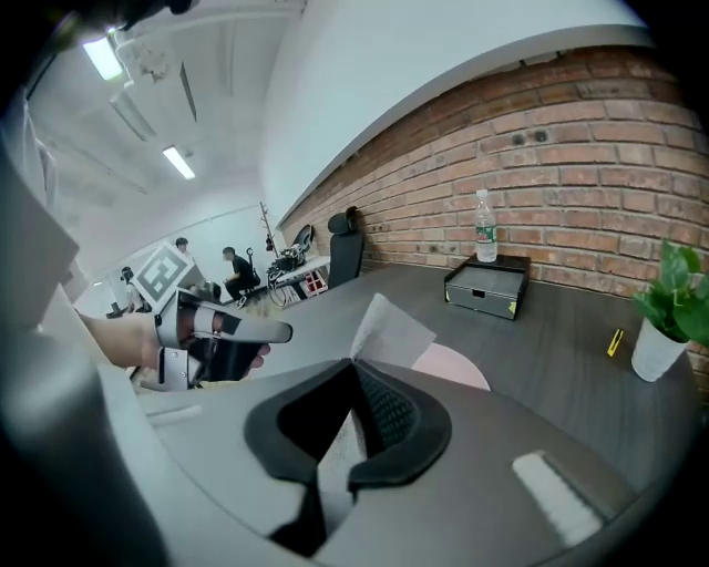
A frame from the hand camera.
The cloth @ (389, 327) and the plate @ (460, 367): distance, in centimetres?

Roughly 21.4 cm.

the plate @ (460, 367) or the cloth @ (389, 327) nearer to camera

The cloth.

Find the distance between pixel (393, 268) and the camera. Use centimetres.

Maybe 88.3 cm.

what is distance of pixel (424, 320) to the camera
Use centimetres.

Pixel (424, 320) sits about 42.0 cm away.

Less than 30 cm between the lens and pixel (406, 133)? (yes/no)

No.

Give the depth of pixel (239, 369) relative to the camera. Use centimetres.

16.5 cm, roughly.

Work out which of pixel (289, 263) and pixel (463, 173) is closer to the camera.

Pixel (463, 173) is the nearer one.

